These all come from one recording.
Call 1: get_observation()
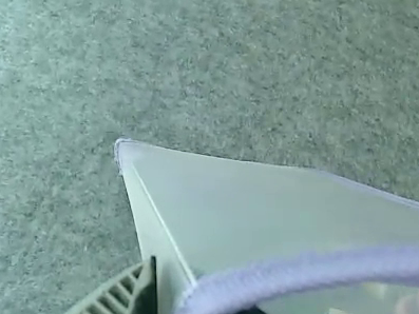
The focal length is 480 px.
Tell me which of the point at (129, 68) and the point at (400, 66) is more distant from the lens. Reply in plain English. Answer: My answer is the point at (400, 66).
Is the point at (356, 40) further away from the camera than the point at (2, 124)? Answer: Yep
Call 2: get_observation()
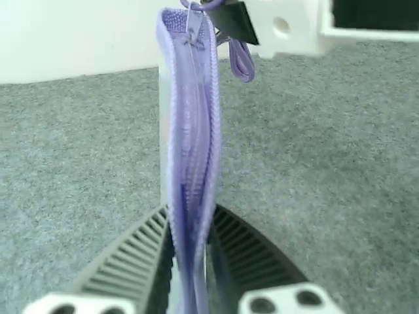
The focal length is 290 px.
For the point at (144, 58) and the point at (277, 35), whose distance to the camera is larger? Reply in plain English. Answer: It would be the point at (144, 58).
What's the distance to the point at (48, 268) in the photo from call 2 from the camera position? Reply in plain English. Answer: It's roughly 27.2 cm from the lens.
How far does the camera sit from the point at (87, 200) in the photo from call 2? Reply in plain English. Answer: It's about 31.9 cm away.
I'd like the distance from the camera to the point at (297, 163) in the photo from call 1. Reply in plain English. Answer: Roughly 35.2 cm from the viewpoint.
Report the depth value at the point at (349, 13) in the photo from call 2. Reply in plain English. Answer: Close to 11.0 cm.
